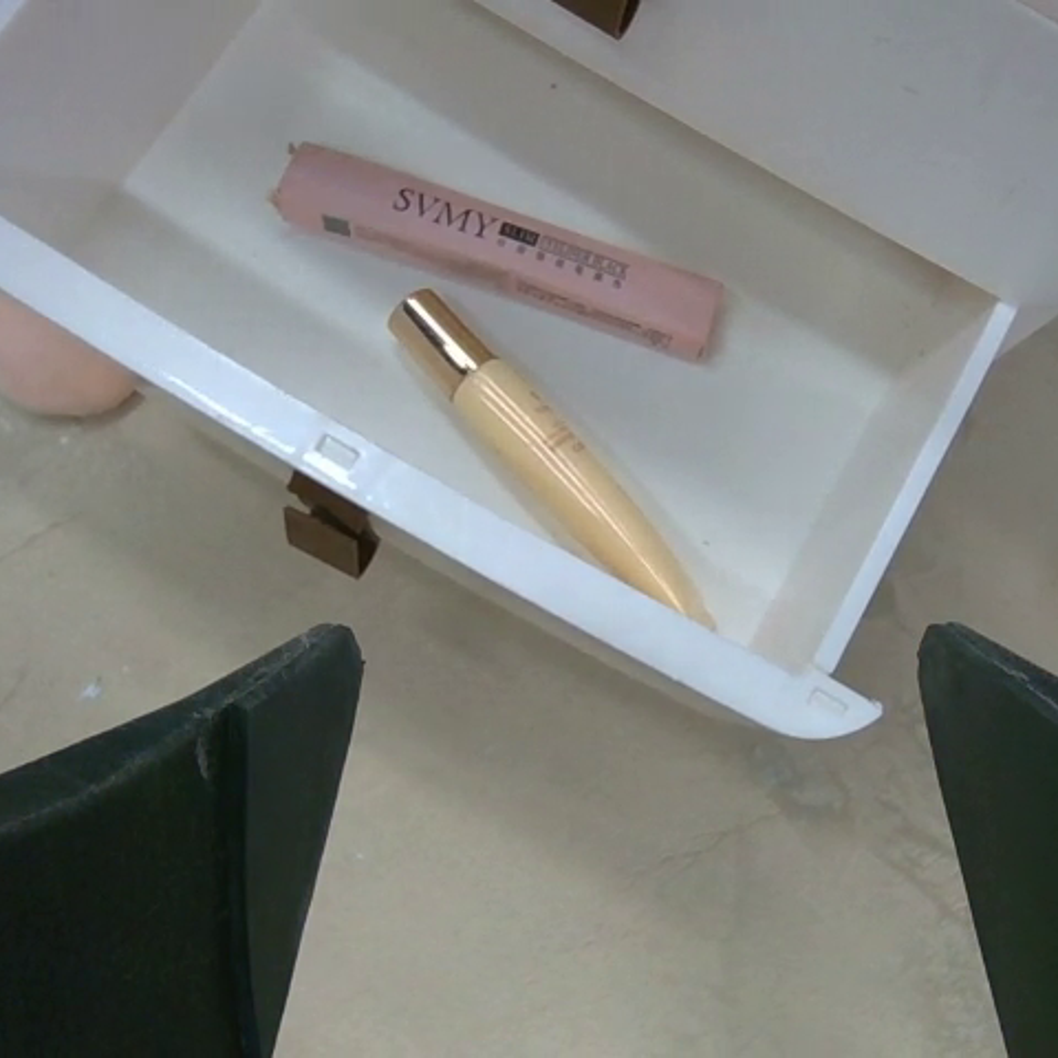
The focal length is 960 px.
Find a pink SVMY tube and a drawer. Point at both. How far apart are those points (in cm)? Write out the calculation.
Pink SVMY tube: pixel (353, 199), depth ≈ 26.9 cm
Drawer: pixel (76, 164), depth ≈ 25.4 cm
Difference across the image ≈ 7.0 cm
Depth difference = 26.9 - 25.4 = 1.5 cm
Total distance = sqrt(difference across the image^2 + depth difference^2) = sqrt(7.0^2 + 1.5^2) = 7.2 cm
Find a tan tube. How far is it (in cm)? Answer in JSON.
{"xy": [503, 408], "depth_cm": 26.5}
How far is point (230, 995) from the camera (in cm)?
10.4
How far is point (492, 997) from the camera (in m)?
0.334
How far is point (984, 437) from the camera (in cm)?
39.7
